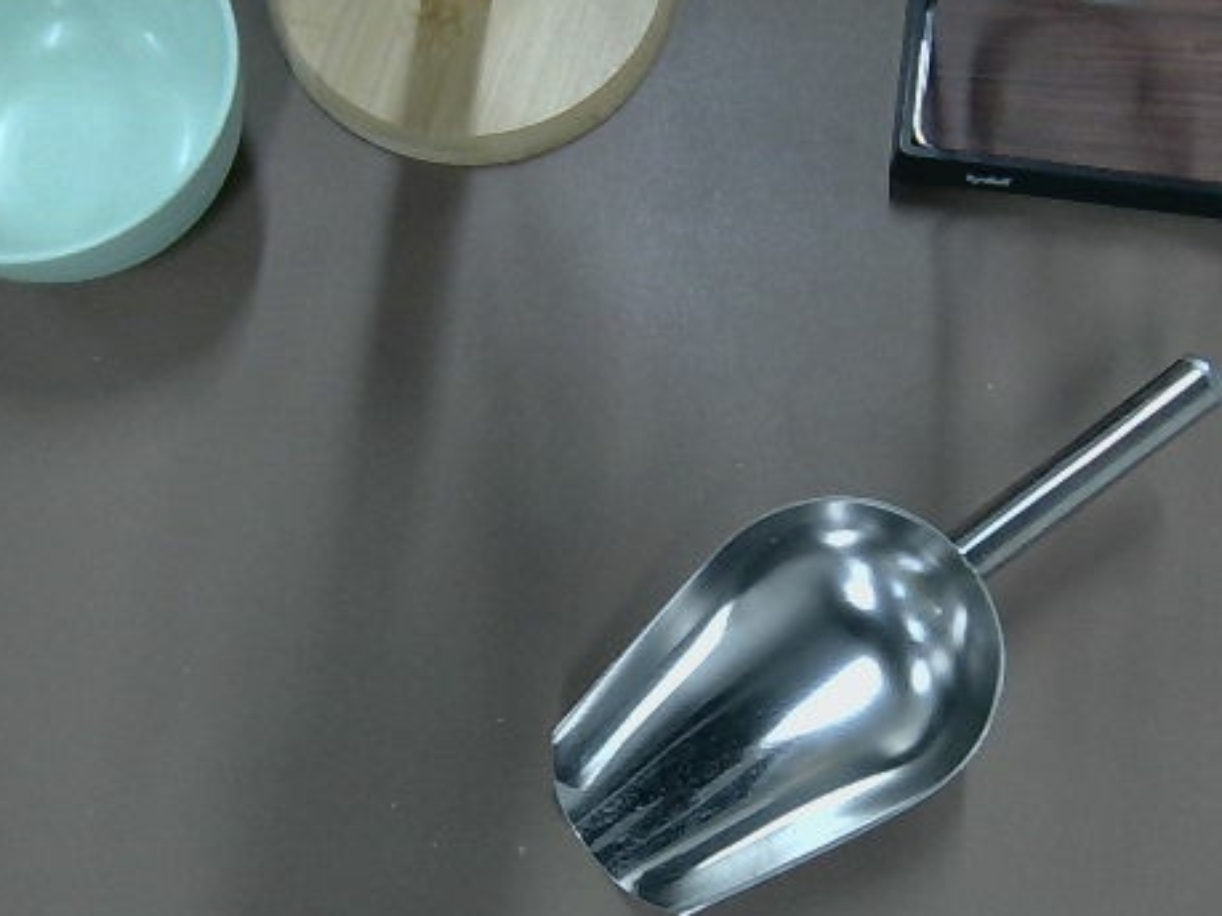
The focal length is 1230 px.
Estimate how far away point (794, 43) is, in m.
0.452
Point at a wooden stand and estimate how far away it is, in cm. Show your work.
Pixel: (451, 57)
Edge pixels: (291, 58), (653, 58)
Size in pixels = 653 - 291 = 362 px
Real size ~ 12.9 cm
Depth = focal length * real size / size in pixels = 1230 * 12.9 / 362 = 43.8 cm
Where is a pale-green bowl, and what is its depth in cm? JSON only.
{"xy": [30, 110], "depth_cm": 43.7}
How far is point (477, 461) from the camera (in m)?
0.423
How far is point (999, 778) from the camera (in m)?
0.403
